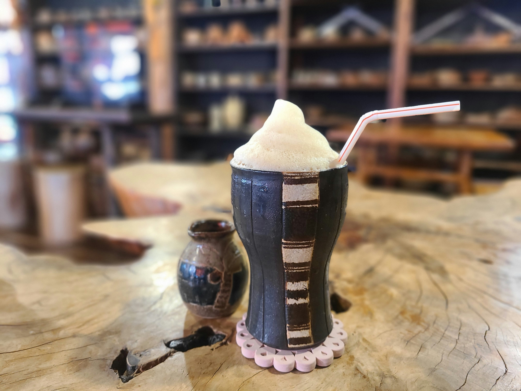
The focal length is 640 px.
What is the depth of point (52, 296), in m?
0.619
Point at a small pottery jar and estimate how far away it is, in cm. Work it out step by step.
Location: (211, 270)
Endpoints: (211, 220), (212, 317)
Apparent span = sqrt((212 - 211)**2 + (317 - 220)**2) = 97 px
Real span ~ 8.8 cm
Distance from the camera = focal length * real span / apparent span = 640 * 8.8 / 97 = 58.1 cm
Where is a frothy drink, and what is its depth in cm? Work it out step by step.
Location: (289, 227)
Endpoints: (287, 102), (291, 348)
Apparent span = sqrt((291 - 287)**2 + (348 - 102)**2) = 246 px
Real span ~ 19.7 cm
Distance from the camera = focal length * real span / apparent span = 640 * 19.7 / 246 = 51.3 cm
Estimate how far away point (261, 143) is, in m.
0.513
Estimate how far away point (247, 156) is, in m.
0.512
